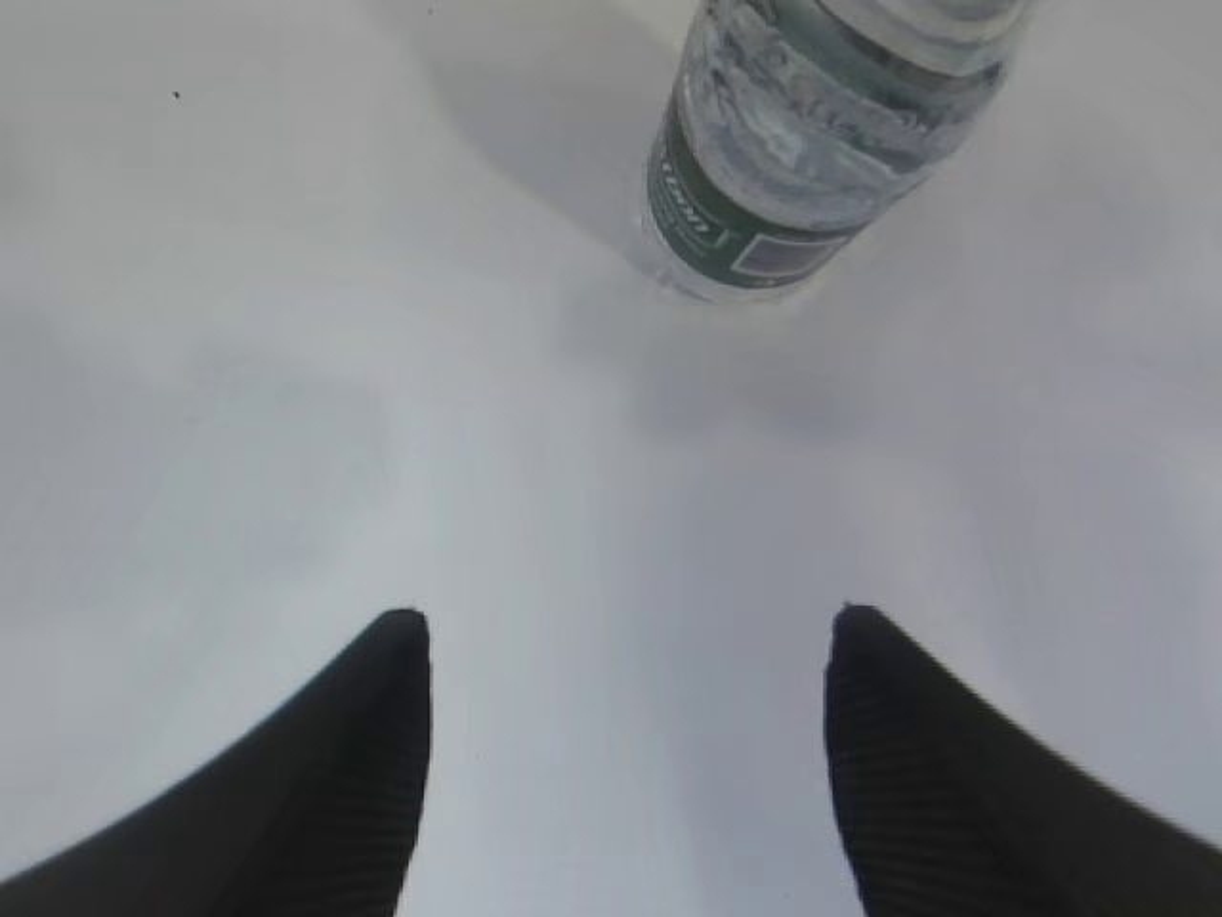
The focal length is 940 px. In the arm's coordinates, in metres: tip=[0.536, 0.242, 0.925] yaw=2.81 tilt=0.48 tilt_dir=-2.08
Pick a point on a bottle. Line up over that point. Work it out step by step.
Bottle: at (812, 109)
Spot straight below the gripper: (573, 593)
Gap right in the image ≈ 0.033 m
Gap up in the image ≈ 0.091 m
Image right, in the arm's axes = (cos(yaw), sin(yaw)) = (cos(2.81), sin(2.81)) = (-0.946, 0.326)
Image up, in the arm's axes = (-sin(yaw), cos(yaw)) = (-0.326, -0.946)
Move = gap right × image right + gap up × image up = 0.033 × (-0.946, 0.326) + 0.091 × (-0.326, -0.946) = (-0.061, -0.075) m
Goal = tip + move = (0.536, 0.242) + (-0.061, -0.075) = (0.475, 0.167) m
Length of the move = √((-0.061)² + (-0.075)²) = 0.097 m
Already lined up (within 0.02 m)? 0.097 ≥ 0.02, so no
